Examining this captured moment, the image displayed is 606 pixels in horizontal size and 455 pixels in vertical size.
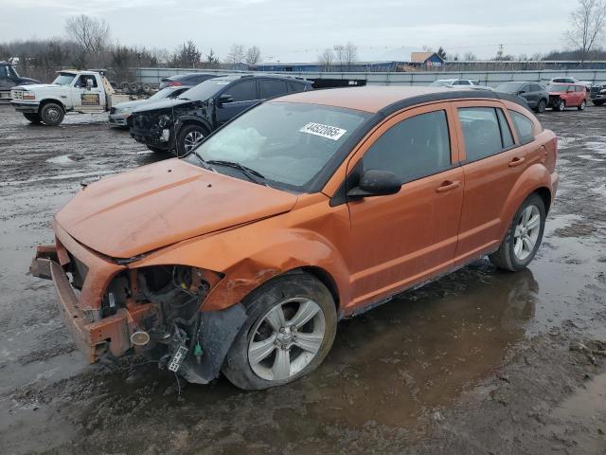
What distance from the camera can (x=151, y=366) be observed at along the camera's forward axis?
3.35m

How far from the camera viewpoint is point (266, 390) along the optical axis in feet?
10.2

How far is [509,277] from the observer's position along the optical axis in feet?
16.0

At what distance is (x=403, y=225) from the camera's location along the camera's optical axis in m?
3.55

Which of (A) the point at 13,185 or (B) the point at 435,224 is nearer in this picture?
(B) the point at 435,224

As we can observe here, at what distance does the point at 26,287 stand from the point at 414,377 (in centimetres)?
354

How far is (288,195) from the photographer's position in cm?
308

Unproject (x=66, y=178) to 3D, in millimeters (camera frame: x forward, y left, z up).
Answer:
(9336, 4449, 918)

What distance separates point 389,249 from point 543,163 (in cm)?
234

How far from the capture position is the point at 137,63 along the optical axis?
41.2 meters

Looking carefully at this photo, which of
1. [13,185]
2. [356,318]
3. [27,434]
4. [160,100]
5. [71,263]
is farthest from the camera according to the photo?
[160,100]

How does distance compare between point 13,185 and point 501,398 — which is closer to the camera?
point 501,398

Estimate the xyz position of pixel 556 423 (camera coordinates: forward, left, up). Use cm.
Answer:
(286, -146, -113)

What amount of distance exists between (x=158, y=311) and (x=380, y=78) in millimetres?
39076

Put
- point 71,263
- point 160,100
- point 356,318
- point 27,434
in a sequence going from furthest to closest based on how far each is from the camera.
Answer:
point 160,100 > point 356,318 > point 71,263 > point 27,434

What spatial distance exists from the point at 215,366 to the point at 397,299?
2.07m

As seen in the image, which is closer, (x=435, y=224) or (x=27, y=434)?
(x=27, y=434)

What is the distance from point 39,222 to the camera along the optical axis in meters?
6.61

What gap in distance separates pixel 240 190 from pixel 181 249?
687mm

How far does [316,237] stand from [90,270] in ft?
4.27

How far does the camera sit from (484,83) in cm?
3722

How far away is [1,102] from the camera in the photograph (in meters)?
25.0

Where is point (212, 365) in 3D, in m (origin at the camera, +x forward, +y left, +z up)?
(2.80, 0.51, -0.78)
